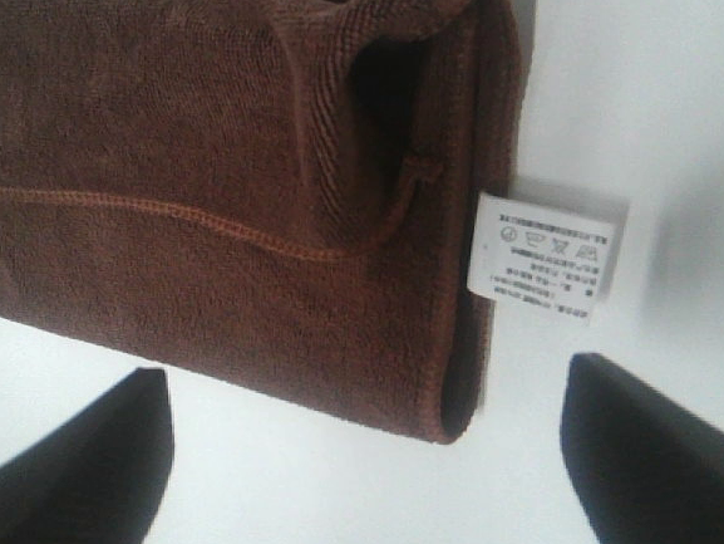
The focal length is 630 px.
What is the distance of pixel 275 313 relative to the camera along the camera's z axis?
0.181 meters

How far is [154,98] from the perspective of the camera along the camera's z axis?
0.566ft

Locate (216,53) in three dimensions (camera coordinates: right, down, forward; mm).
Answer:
(-37, -56, 158)

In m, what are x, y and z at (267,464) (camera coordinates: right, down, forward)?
(-0.033, 0.066, 0.221)

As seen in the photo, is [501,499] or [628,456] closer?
[628,456]

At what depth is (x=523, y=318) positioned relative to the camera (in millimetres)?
164

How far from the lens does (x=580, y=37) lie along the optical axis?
137 mm

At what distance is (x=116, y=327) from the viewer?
20.9cm

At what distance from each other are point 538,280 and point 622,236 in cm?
2.2

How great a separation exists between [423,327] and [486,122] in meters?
0.054

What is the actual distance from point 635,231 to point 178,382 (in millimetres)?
160

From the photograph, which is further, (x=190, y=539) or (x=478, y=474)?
(x=190, y=539)

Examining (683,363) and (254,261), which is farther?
(254,261)

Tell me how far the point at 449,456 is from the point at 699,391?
70 millimetres

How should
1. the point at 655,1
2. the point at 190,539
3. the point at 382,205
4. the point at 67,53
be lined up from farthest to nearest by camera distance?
the point at 190,539 → the point at 67,53 → the point at 382,205 → the point at 655,1

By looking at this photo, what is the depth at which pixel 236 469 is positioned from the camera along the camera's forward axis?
9.03 inches

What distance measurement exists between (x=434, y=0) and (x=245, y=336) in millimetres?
107

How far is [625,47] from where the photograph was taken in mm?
134

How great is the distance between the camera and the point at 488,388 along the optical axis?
0.572ft

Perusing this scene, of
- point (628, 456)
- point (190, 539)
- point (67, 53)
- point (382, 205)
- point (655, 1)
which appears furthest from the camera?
point (190, 539)

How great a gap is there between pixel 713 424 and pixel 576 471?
0.057m

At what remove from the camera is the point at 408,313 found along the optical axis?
164mm

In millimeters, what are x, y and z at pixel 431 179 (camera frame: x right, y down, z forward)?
(17, -22, 150)
